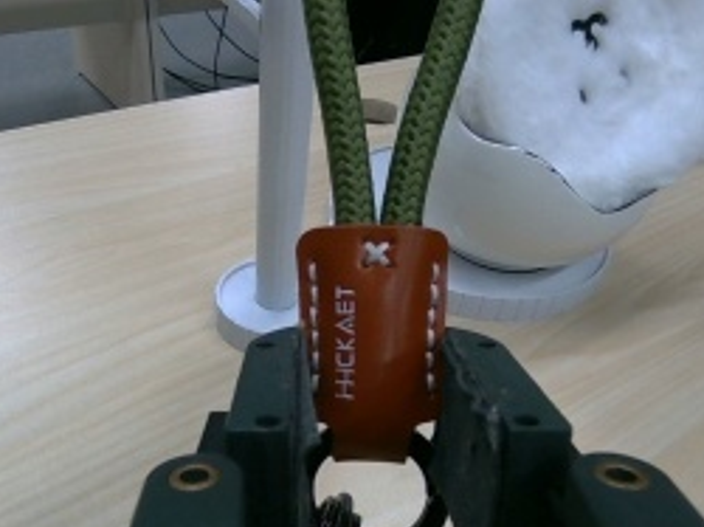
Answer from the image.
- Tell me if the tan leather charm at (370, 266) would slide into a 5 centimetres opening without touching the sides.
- Yes.
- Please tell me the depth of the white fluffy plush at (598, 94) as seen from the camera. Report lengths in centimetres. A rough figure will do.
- 28 centimetres.
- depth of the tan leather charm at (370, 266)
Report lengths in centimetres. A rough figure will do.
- 8 centimetres.
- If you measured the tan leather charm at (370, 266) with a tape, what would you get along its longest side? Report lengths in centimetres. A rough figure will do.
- 3 centimetres.
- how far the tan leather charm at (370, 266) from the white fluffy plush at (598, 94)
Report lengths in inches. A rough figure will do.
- 10 inches.
